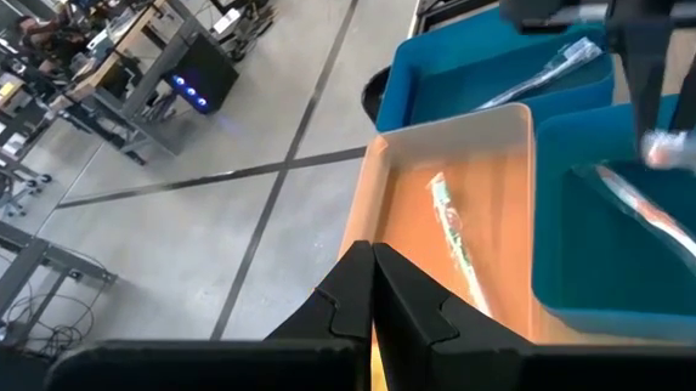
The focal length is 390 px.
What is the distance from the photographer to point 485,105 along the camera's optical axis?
514 millimetres

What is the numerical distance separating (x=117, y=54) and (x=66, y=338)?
2216 mm

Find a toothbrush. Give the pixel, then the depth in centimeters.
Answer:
[453, 231], 42.1 centimeters

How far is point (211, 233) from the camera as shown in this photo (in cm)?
238.8

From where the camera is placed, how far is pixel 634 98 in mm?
227

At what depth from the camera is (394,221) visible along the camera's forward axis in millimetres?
488

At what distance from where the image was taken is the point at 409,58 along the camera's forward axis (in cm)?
60.7

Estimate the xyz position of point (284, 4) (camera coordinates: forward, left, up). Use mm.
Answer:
(4194, 678, 2048)

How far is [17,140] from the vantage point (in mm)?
5225

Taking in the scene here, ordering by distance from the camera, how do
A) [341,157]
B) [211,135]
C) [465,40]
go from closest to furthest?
[465,40]
[341,157]
[211,135]

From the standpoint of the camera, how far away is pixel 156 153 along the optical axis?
374.5 cm

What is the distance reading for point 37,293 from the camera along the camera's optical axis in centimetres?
269.7

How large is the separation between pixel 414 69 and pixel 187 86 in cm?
325.6

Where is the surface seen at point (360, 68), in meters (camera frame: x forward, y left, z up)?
(2.584, -0.078, 0.830)

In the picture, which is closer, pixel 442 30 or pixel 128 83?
pixel 442 30

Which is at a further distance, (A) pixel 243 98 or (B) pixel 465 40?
(A) pixel 243 98

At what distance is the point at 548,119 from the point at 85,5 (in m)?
4.33

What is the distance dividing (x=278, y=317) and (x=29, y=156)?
5.85 m
